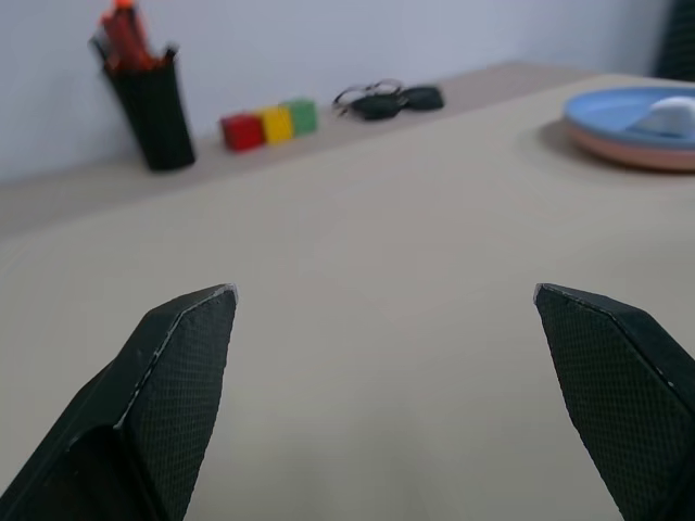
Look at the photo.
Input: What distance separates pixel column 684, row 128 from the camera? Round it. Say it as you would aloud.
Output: forty-three centimetres
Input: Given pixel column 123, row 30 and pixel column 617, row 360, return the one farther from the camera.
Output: pixel column 123, row 30
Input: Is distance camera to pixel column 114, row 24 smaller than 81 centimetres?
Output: yes
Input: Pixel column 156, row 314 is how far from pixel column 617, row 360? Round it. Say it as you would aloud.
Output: eight centimetres
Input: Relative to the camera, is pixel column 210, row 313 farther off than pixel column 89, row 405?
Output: yes
